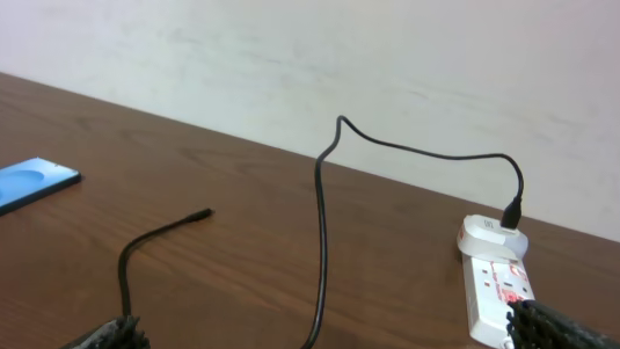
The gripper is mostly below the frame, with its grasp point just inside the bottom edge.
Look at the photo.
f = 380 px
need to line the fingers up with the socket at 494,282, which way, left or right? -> right
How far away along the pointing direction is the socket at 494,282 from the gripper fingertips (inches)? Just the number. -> 9.6
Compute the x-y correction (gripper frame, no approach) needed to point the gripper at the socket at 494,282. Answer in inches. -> 7.1 right and 6.2 down
